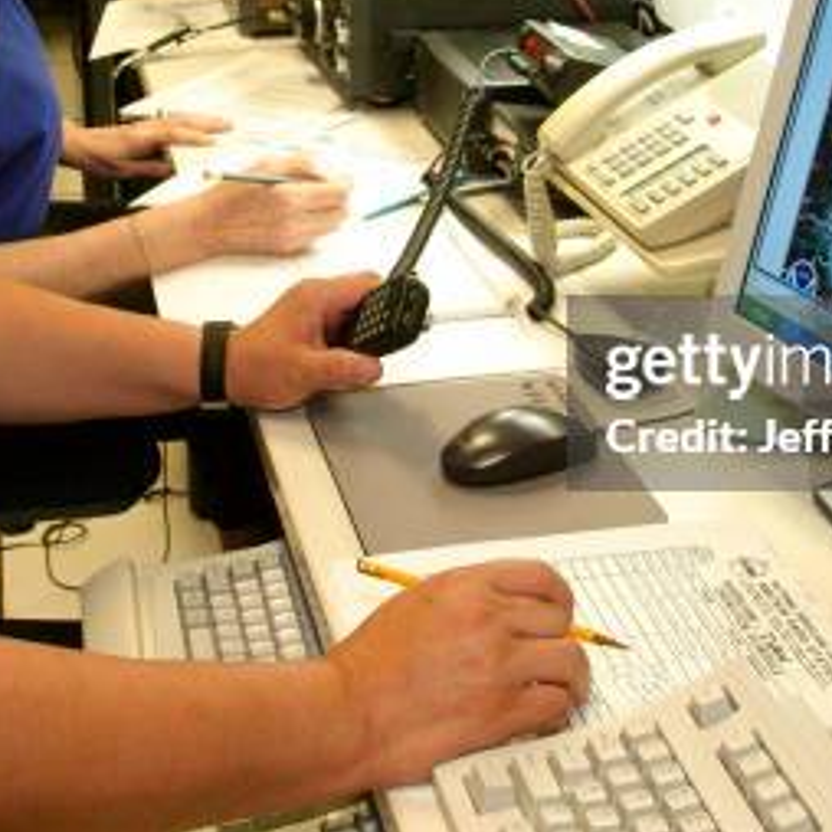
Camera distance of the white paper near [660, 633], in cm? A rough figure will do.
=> Roughly 118cm from the viewpoint.
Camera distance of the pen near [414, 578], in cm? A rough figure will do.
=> Roughly 122cm from the viewpoint.
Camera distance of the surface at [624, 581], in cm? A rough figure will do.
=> Roughly 122cm from the viewpoint.
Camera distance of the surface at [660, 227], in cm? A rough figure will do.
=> Roughly 146cm from the viewpoint.
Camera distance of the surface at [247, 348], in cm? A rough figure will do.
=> Roughly 143cm from the viewpoint.
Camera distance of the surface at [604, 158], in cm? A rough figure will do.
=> Roughly 154cm from the viewpoint.
